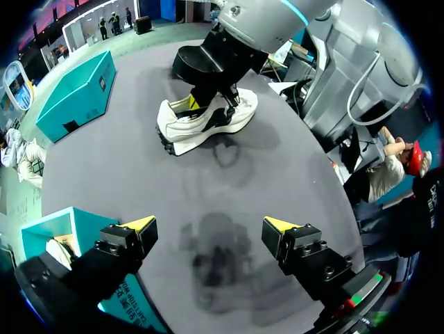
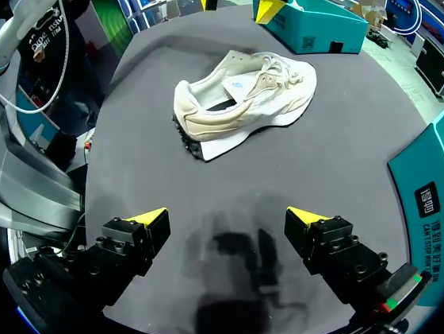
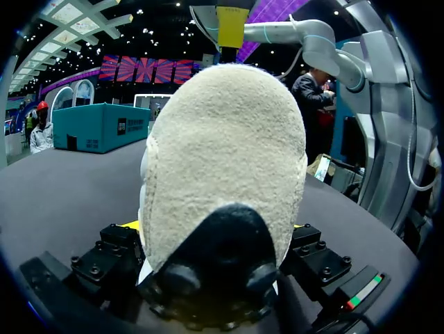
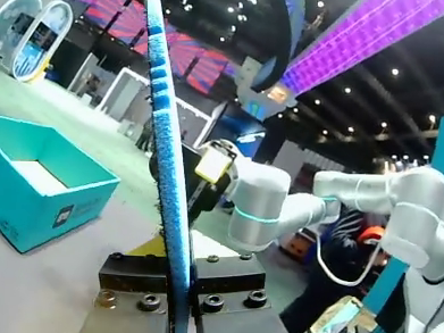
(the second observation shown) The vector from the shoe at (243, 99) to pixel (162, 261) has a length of twenty-six centimetres.
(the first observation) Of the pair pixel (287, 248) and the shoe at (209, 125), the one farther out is the shoe at (209, 125).
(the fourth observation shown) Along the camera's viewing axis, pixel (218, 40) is six hundred thirty centimetres out.
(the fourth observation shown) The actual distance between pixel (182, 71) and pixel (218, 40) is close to one hundred forty-two centimetres.
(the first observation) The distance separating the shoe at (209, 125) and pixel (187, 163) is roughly ten centimetres.
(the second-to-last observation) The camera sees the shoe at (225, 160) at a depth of four centimetres.
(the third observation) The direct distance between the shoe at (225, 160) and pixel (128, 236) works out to six centimetres.
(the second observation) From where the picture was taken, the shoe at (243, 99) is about twenty centimetres away.
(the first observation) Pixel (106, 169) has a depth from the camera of thirty centimetres.
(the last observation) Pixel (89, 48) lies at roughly five hundred fifty-two centimetres from the camera.
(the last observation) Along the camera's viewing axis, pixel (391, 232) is thirty-nine centimetres out.
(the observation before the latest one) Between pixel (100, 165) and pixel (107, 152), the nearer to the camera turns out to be pixel (100, 165).
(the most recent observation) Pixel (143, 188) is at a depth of three hundred ninety-nine centimetres.
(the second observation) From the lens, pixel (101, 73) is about two hundred fourteen centimetres away.
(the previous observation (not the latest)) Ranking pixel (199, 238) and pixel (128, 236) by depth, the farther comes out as pixel (128, 236).
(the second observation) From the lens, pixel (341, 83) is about thirty centimetres away.
